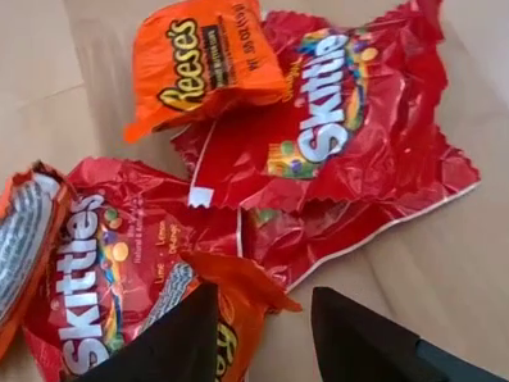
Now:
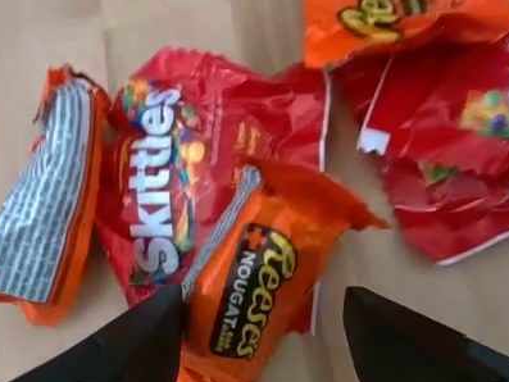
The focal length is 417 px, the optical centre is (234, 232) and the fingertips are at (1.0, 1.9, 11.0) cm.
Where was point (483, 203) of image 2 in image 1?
[305, 235]
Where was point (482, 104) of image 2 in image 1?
[280, 153]
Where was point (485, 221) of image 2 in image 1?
[307, 251]
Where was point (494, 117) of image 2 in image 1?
[291, 162]
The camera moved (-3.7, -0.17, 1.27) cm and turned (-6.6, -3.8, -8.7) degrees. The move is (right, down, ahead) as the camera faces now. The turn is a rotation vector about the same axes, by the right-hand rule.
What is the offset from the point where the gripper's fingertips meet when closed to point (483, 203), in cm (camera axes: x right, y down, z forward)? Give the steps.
Match in image 1: (305, 235)
Lens distortion: small
Corrected for the turn = (305, 235) rotated by (6.6, 3.8, 8.7) degrees = (337, 200)
Shift in x = 337 - 483 = -146 px
Pixels from centre = 337 - 234 = 103 px
Depth = (focal length * move right - pixels from centre * move ahead) / shift = (417 * (-3.7) - 103 * 1.27) / (-146) = (-1542.9 - 130.81) / (-146) = -1673.71 / (-146) = 11.5 cm
Right of the camera = (x - centre x) * depth / focal length = (483 - 234) * 11.5 / 417 = 6.9 cm
Down from the camera = (y - centre y) * depth / focal length = (203 - 232) * 11.5 / 417 = -0.8 cm
From the fingertips = (right, down, depth) - fingertips = (6.9, -0.8, 11.5) - (1.0, 1.9, 11.0) = (5.9, -2.7, 0.5) cm
Would the fingertips close on that exact spot? no
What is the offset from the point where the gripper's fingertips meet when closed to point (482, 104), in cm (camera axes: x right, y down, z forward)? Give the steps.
Match in image 1: (280, 153)
Lens distortion: small
Corrected for the turn = (280, 153) rotated by (6.6, 3.8, 8.7) degrees = (326, 111)
Shift in x = 326 - 482 = -156 px
Pixels from centre = 326 - 234 = 92 px
Depth = (focal length * move right - pixels from centre * move ahead) / shift = (417 * (-3.7) - 92 * 1.27) / (-156) = (-1542.9 - 116.84) / (-156) = -1659.74 / (-156) = 10.6 cm
Right of the camera = (x - centre x) * depth / focal length = (482 - 234) * 10.6 / 417 = 6.3 cm
Down from the camera = (y - centre y) * depth / focal length = (104 - 232) * 10.6 / 417 = -3.3 cm
From the fingertips = (right, down, depth) - fingertips = (6.3, -3.3, 10.6) - (1.0, 1.9, 11.0) = (5.3, -5.2, -0.4) cm
Would the fingertips close on that exact spot? no
